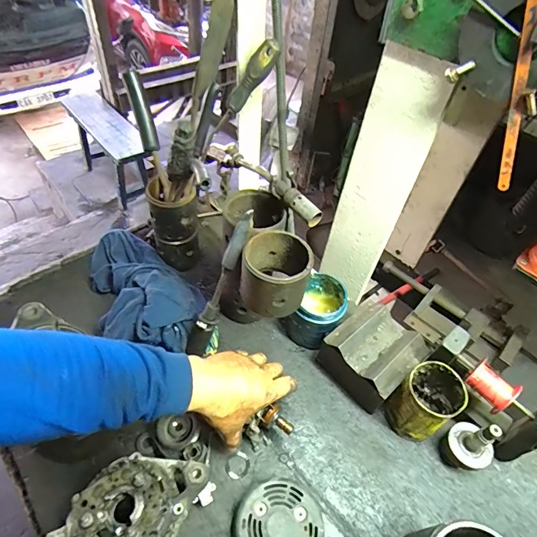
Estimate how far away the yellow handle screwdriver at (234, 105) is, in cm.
54.3
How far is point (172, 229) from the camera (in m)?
0.64
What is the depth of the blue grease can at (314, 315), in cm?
62.7
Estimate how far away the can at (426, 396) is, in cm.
53.4
